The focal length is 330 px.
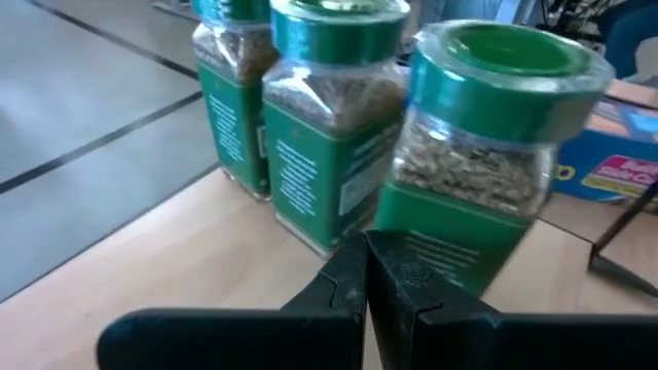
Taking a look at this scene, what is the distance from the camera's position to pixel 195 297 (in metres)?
0.14

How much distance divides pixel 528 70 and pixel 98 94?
245.3 cm

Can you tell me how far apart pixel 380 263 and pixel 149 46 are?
9.897ft

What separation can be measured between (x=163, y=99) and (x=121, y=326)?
2229 millimetres

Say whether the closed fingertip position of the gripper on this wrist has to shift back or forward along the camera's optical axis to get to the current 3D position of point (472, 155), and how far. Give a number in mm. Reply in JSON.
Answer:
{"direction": "back", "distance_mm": 25}

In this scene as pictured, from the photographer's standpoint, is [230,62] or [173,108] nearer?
[230,62]

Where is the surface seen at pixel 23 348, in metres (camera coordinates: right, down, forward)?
(-0.115, 0.060, 0.123)

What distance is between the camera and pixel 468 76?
7.1 centimetres

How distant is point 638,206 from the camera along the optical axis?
0.504 feet

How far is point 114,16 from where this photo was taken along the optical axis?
295.4cm

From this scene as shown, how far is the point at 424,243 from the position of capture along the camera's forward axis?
0.11m

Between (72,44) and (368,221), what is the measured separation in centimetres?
324.2

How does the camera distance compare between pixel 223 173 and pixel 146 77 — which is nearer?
pixel 223 173

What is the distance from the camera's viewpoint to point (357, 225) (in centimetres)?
15.9

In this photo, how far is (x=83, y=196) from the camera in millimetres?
1356

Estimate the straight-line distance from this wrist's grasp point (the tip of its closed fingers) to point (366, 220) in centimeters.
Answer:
5.4

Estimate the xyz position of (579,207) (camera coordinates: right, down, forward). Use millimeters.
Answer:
(188, 14, 250)

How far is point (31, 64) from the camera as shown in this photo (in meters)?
2.22

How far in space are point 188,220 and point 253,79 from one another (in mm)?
80

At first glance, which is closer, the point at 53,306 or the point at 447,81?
the point at 447,81

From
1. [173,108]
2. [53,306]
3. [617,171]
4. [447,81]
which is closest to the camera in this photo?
[447,81]

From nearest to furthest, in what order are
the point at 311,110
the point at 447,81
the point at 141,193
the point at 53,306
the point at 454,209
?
1. the point at 447,81
2. the point at 454,209
3. the point at 311,110
4. the point at 53,306
5. the point at 141,193

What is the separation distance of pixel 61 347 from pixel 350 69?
5.77 inches

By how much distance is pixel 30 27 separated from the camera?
2.67 meters

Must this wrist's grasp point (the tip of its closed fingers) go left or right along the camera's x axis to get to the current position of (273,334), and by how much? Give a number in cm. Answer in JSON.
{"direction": "left", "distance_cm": 1.6}

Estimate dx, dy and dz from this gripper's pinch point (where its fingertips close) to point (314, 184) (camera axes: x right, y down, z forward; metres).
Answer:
(-0.017, -0.021, 0.026)

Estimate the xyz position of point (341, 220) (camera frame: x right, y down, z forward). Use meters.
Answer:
(0.005, 0.014, 0.146)
